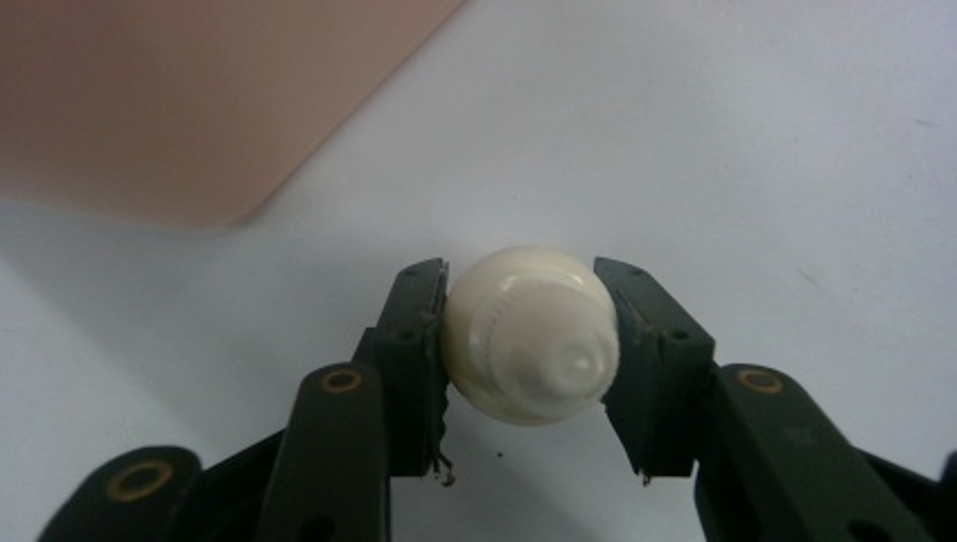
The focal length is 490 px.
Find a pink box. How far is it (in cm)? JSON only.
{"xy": [170, 102], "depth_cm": 13.3}
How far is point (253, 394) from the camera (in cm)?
13.0
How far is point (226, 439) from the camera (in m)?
0.130
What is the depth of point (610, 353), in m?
0.076
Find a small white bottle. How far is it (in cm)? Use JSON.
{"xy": [531, 333], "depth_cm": 7.5}
